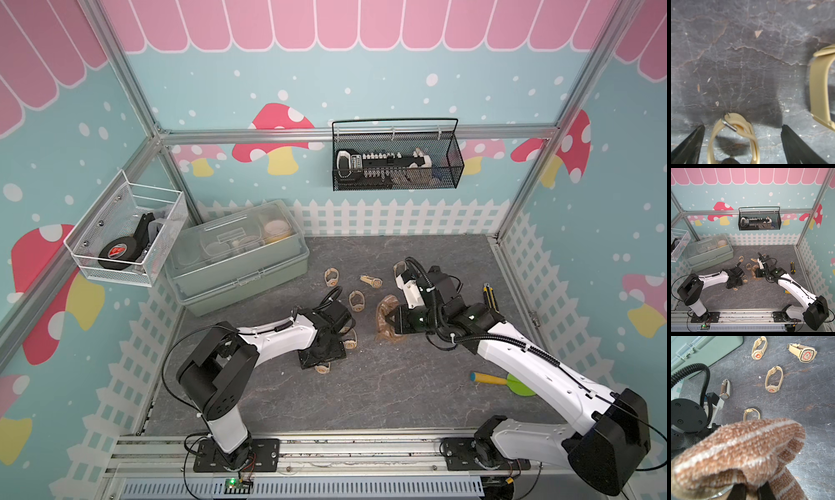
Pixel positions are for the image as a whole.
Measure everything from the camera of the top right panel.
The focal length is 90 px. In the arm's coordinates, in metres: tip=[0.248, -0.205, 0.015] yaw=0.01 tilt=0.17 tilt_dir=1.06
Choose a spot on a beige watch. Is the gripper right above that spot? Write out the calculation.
Beige watch: at (712, 136)
Going straight down, the gripper lands at: (741, 127)
Gap right in the image ≈ -0.027 m
Gap up in the image ≈ 0.006 m, ignoring height (the point only appears below the landing spot because of the viewpoint)
Image right, in the arm's axes = (cos(yaw), sin(yaw)) = (cos(0.01), sin(0.01)) = (1.000, 0.010)
Image up, in the arm's axes = (-sin(yaw), cos(yaw)) = (-0.010, 1.000)
Move = gap right · image right + gap up · image up = -0.027 · (1.000, 0.010) + 0.006 · (-0.010, 1.000) = (-0.027, 0.006) m
Target = tip + move = (0.248, -0.205) + (-0.027, 0.006) = (0.221, -0.199) m
Length of the move = √((-0.027)² + 0.006²) = 0.028 m
Lined up (within 0.02 m)? 0.028 ≥ 0.02, so no
